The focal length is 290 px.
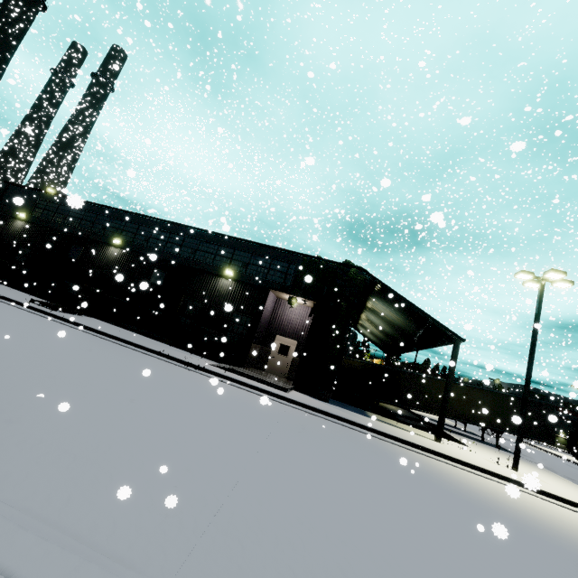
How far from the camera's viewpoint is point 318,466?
669 centimetres

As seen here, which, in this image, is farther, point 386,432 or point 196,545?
point 386,432

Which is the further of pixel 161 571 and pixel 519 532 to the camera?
pixel 519 532

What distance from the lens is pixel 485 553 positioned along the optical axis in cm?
517

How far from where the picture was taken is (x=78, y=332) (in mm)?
13727

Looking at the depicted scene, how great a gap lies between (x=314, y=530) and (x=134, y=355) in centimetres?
1116

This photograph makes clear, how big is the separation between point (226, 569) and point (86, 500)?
176 centimetres

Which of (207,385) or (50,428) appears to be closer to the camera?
(50,428)

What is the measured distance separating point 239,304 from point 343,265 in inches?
269

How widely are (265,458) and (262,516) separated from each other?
7.07ft

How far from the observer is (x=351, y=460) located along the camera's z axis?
8.01 meters

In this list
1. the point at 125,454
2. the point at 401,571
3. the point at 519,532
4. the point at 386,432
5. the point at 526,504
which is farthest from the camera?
the point at 386,432

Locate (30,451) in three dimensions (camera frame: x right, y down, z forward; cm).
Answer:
(-343, 215, 383)

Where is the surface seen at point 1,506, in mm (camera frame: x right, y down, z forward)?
(-2733, 2064, 2746)

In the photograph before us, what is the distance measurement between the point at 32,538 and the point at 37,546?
10 cm

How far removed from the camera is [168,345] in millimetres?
17938

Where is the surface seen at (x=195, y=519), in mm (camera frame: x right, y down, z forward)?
(-1151, 2841, 3559)

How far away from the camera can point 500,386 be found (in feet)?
244

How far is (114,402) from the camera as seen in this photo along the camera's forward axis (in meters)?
6.53

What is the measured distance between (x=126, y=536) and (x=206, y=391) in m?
7.62

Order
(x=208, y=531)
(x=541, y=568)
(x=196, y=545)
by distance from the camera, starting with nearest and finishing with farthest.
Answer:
(x=196, y=545) → (x=208, y=531) → (x=541, y=568)

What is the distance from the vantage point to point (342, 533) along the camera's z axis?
170 inches

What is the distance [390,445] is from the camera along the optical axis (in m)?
11.5
